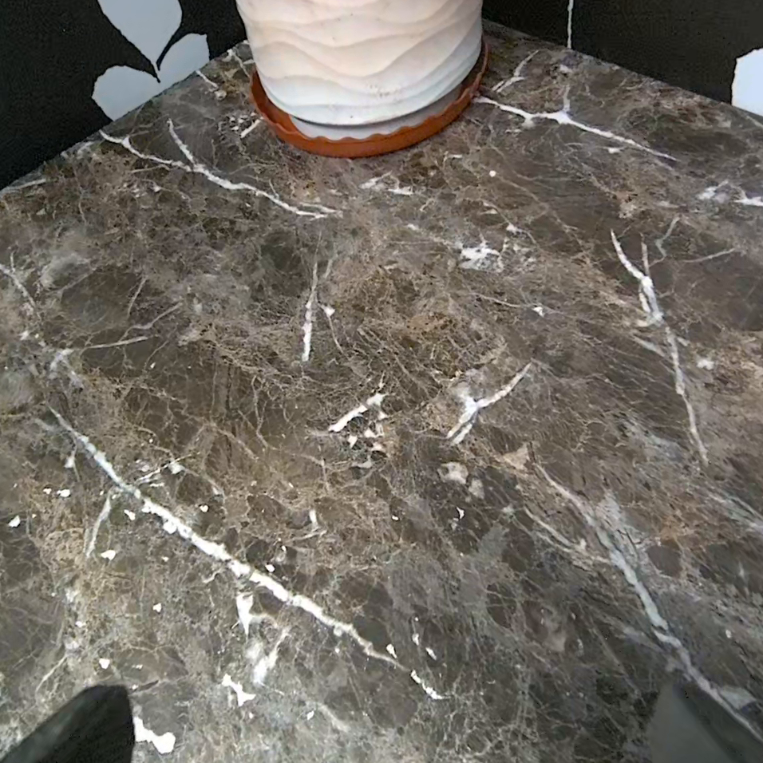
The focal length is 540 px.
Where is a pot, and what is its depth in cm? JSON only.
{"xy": [354, 32], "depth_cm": 37.0}
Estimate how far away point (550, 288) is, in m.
0.361
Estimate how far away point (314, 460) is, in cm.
31.8
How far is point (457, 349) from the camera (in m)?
0.345
